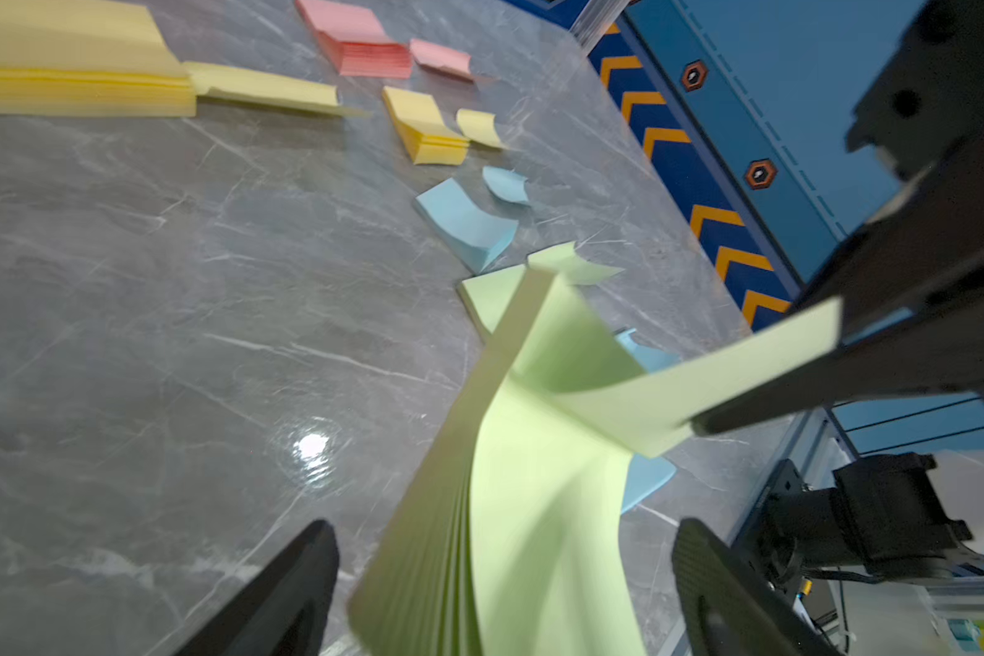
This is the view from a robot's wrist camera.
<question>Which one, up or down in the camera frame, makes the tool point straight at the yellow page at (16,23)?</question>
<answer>Seen from the hand camera, aiming at the yellow page at (16,23) calls for a shift up.</answer>
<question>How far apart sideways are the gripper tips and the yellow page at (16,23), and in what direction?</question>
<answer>The side-to-side move that centers the gripper on the yellow page at (16,23) is 25.8 centimeters to the left.</answer>
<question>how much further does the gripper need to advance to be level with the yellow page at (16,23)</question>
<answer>Ignoring sideways offset, the yellow page at (16,23) is ahead of the fingertips along the gripper's axis by 19.5 centimeters.</answer>
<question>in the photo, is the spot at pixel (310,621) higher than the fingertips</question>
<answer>No.</answer>
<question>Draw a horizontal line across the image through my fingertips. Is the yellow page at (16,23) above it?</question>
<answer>Yes.</answer>
